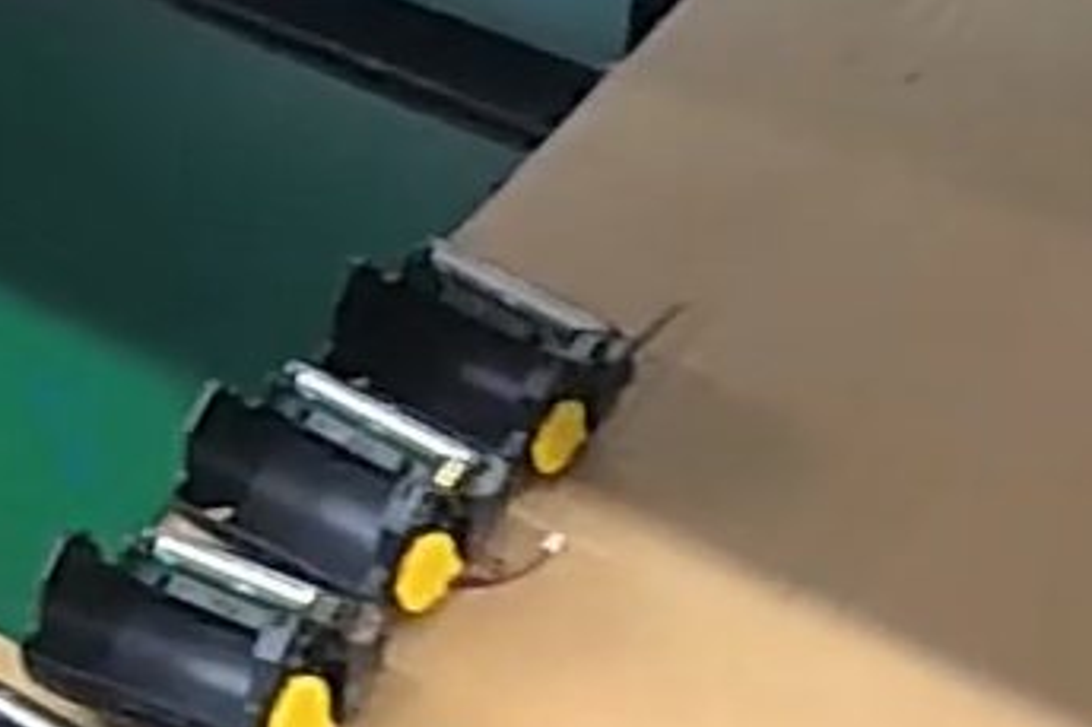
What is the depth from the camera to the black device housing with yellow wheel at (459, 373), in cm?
52.3
